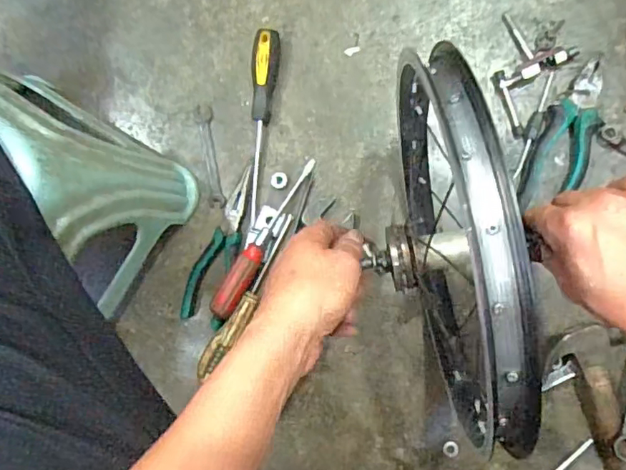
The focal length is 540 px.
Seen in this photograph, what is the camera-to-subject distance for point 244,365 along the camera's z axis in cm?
32.1

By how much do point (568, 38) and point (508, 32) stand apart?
0.205 feet

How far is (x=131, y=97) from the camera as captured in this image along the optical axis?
2.101 feet

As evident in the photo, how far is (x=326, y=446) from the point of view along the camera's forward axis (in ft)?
1.961

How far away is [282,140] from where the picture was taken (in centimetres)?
61.9

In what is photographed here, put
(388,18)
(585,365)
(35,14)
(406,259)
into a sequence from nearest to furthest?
(406,259), (585,365), (388,18), (35,14)

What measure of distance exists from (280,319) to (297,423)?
0.306 m

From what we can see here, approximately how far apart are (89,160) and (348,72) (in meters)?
0.297

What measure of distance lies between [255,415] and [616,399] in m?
0.417

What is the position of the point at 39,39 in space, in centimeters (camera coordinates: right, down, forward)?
(-33.7, -24.0, 66.7)

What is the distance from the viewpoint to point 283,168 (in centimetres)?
61.4

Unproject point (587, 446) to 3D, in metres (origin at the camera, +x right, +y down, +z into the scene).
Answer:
(0.285, 0.220, 0.568)

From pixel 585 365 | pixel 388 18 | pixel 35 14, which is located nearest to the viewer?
pixel 585 365

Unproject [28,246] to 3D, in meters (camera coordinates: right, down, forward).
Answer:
(-0.213, 0.008, 0.405)

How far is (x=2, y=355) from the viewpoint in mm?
347

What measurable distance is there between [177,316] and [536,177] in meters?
0.424

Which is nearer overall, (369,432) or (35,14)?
(369,432)

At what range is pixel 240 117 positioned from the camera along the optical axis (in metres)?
0.627

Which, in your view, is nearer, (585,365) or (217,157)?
(585,365)

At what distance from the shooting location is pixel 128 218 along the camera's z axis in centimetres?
53.3

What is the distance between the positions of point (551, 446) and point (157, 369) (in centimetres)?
43.8

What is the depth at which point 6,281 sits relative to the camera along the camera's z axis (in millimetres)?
385
